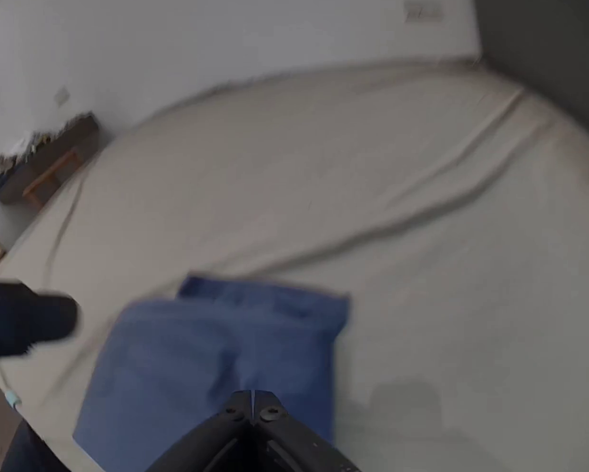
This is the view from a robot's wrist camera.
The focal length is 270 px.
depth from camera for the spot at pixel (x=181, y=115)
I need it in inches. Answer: 41.6
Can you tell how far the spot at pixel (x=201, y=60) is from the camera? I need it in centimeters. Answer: 119.2
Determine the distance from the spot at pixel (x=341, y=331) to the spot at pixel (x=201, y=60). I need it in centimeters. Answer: 149.3
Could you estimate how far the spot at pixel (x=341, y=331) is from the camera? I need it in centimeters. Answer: 21.3
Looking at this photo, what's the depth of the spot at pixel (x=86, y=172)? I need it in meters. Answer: 0.993
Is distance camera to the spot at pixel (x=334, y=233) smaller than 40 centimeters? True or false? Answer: true
